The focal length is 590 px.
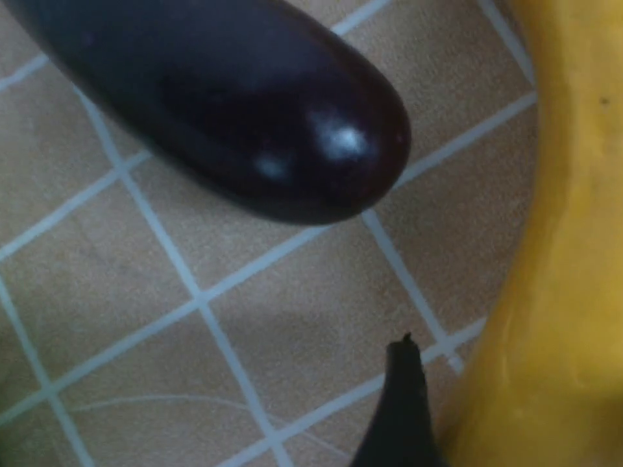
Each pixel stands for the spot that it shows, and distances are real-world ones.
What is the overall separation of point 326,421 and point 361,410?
10 mm

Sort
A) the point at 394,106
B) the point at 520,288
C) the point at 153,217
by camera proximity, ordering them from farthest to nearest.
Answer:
the point at 153,217, the point at 394,106, the point at 520,288

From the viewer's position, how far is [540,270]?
99 millimetres

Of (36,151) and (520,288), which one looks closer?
(520,288)

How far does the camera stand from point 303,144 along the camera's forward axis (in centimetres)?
12.4

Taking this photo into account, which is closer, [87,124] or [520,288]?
[520,288]

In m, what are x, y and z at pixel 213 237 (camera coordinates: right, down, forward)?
(-0.027, 0.001, 0.159)

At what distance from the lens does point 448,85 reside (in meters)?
0.147

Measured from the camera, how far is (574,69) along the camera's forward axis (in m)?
0.096

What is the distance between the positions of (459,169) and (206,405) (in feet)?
0.303

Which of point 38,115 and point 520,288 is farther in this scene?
point 38,115

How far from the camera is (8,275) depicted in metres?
0.170

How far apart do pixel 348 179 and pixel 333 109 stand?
1.5cm

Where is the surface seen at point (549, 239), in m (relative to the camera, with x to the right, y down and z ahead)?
(0.040, 0.001, 0.098)

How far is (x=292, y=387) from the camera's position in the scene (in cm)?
15.7

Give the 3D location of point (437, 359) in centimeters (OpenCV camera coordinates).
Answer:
(3.2, 3.2, 14.7)

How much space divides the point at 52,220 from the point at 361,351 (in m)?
0.094

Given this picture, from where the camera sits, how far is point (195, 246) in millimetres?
160

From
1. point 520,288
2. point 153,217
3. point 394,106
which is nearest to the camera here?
point 520,288

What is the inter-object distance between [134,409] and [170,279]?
3.8 centimetres

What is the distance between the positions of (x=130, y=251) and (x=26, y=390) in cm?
5.1

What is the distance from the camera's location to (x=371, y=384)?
15.2 centimetres

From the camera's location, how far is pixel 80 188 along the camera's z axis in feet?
0.545
